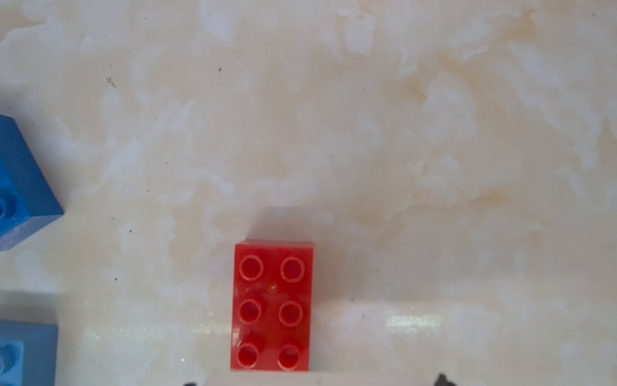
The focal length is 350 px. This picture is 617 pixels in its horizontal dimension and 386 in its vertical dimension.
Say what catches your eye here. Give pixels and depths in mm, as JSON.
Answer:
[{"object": "red brick", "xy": [272, 307], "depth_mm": 134}]

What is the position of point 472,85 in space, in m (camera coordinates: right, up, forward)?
(0.075, 0.045, 0.159)

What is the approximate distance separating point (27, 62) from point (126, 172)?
0.217 ft

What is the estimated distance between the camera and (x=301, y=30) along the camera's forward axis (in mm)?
163

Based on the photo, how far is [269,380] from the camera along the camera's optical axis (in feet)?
0.280

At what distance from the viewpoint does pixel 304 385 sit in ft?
0.274

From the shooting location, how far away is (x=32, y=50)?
0.166 meters

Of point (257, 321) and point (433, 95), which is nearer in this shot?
point (257, 321)

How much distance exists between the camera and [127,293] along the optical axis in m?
0.159

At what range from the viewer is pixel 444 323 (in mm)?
154

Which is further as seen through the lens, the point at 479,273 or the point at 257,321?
the point at 479,273

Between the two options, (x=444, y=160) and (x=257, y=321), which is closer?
(x=257, y=321)

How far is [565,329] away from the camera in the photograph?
15.2cm

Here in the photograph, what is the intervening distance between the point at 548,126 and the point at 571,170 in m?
0.022

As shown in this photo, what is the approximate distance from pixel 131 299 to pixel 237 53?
0.381 ft

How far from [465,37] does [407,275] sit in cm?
10.5

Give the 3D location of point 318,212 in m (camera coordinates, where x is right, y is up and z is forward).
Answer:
(0.005, -0.009, 0.159)

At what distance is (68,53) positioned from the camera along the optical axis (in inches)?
6.53
